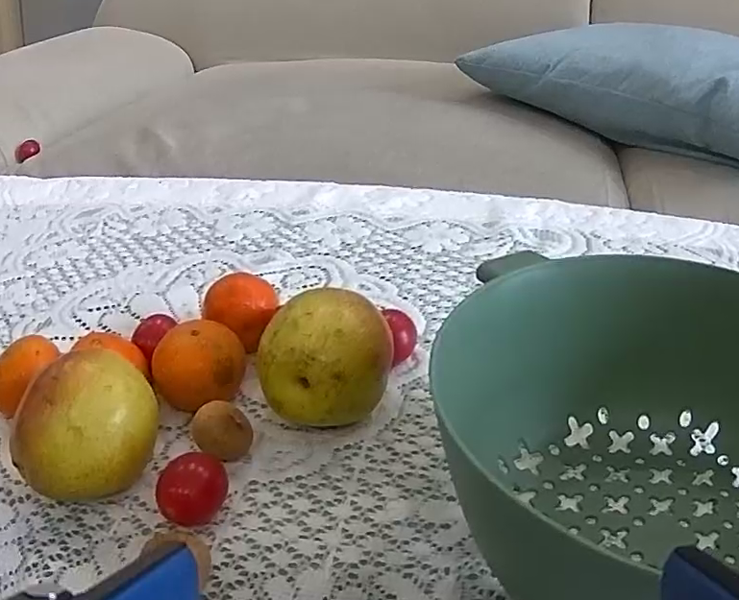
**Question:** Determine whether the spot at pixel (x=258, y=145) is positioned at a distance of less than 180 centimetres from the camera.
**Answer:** yes

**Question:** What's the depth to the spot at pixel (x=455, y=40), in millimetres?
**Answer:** 1249

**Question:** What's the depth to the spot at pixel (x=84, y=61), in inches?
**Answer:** 43.4

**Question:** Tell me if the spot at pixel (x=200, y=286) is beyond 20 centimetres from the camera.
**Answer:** yes

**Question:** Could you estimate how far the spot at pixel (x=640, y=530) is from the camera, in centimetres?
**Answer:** 27.2

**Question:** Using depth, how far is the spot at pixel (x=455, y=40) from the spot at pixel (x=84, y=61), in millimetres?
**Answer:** 650

